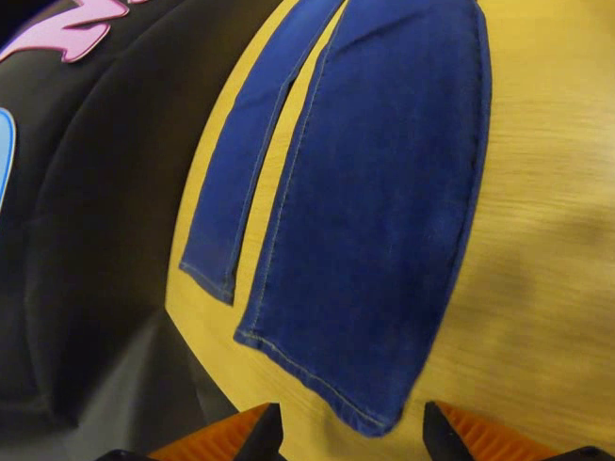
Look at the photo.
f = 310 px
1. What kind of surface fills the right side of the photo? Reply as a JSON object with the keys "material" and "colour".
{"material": "wood", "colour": "yellowish"}
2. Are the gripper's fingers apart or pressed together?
Apart
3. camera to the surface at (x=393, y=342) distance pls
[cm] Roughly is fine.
about 15 centimetres
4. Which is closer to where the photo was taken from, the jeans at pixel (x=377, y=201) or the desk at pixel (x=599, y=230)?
the desk
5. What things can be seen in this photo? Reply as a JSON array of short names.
["dark blue jeans", "yellowish wooden surface", "black sheet-like material with pink and light blue shapes", "orange and black gripper fingers"]
